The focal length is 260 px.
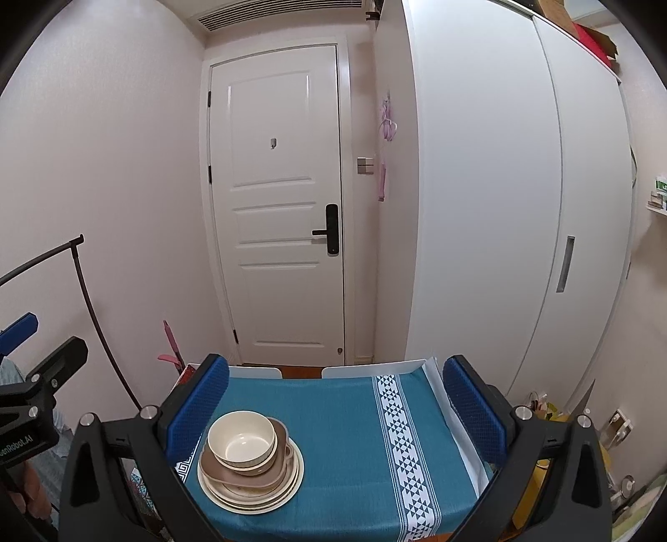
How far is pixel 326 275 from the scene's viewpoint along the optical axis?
62.23 inches

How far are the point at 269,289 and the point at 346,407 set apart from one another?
1.180 m

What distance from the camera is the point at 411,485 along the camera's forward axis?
0.344m

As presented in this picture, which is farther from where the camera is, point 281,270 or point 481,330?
point 281,270

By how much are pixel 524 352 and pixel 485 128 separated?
2.727 feet

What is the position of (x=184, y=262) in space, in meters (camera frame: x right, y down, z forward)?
(-0.802, -0.110, 1.215)

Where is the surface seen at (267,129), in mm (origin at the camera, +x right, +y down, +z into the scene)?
(-379, -880, 1253)

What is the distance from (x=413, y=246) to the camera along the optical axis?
0.698 meters

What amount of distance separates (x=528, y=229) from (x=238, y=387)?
0.966 m

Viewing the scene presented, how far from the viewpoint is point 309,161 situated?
1330 millimetres

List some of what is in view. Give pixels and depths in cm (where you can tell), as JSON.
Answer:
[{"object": "black handle", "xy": [329, 229], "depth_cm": 147.0}, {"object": "white wardrobe", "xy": [500, 209], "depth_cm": 59.7}, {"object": "teal tablecloth", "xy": [334, 417], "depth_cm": 52.9}, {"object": "black rail", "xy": [48, 256]}, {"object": "white door", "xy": [275, 200], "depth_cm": 141.7}, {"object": "cream bowl", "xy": [243, 440]}]

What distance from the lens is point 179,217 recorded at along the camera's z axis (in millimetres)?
1147

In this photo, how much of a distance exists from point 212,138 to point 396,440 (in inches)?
66.33

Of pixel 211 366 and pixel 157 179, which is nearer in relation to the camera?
pixel 211 366

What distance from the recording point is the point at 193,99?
1.046 meters

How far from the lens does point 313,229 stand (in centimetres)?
147.9

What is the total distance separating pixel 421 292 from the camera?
713 millimetres

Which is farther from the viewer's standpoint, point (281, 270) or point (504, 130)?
point (281, 270)
